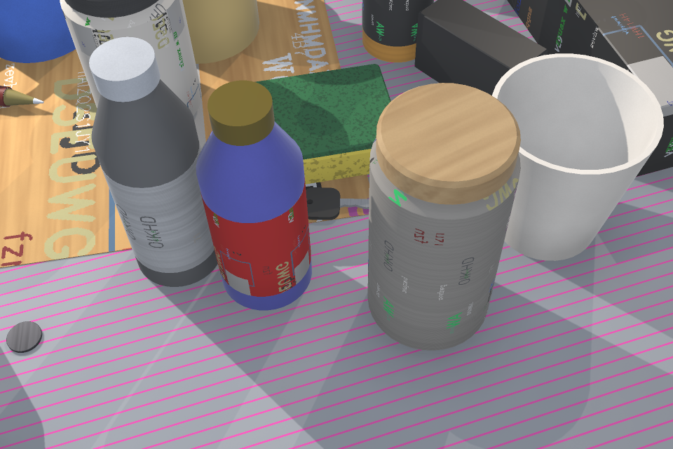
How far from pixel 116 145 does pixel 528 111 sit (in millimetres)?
236

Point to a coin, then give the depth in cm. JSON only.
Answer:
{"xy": [24, 337], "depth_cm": 46.6}

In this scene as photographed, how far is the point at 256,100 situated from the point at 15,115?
0.270 m

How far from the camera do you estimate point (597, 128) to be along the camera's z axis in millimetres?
482

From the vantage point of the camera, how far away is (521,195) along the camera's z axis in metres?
0.447

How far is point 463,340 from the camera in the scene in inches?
17.77

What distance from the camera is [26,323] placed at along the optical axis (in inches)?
18.56

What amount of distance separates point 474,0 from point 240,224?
328mm

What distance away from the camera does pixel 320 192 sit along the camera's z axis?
1.715 ft

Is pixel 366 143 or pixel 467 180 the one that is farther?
pixel 366 143

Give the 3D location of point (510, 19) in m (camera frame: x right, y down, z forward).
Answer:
(0.132, -0.156, 0.626)

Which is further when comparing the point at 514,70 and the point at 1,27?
the point at 1,27

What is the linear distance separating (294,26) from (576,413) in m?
0.353

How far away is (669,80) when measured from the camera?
1.611 feet

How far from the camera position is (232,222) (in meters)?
0.411

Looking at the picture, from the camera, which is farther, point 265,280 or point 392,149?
point 265,280

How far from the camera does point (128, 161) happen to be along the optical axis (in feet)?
1.310

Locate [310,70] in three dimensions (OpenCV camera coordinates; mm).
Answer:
(-19, -111, 596)
